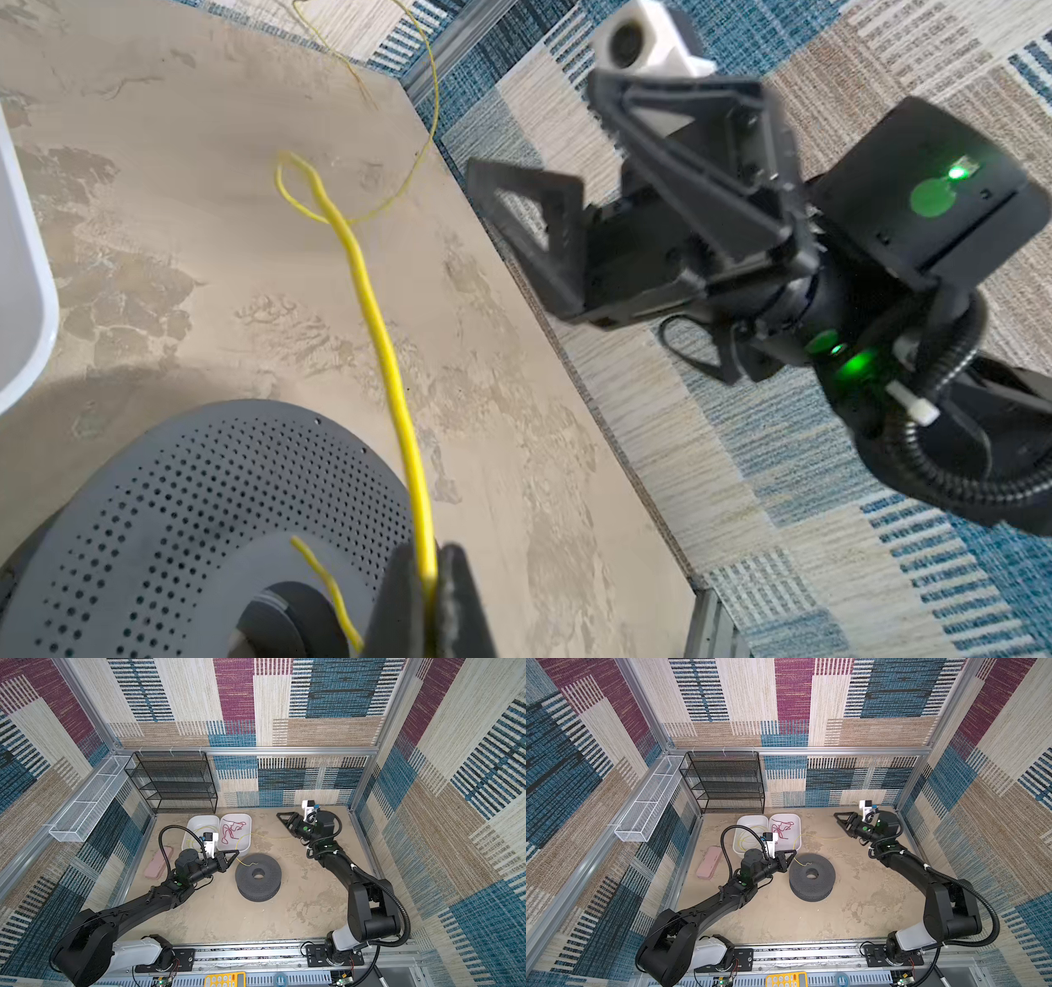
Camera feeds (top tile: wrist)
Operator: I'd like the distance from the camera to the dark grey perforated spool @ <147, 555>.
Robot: 7.4 in.
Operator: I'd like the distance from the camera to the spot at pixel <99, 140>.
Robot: 12.3 in.
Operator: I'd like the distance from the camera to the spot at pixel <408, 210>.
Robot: 23.4 in.
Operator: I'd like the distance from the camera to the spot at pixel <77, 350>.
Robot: 10.0 in.
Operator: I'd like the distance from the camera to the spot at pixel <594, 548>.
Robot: 22.9 in.
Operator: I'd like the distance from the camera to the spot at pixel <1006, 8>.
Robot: 22.3 in.
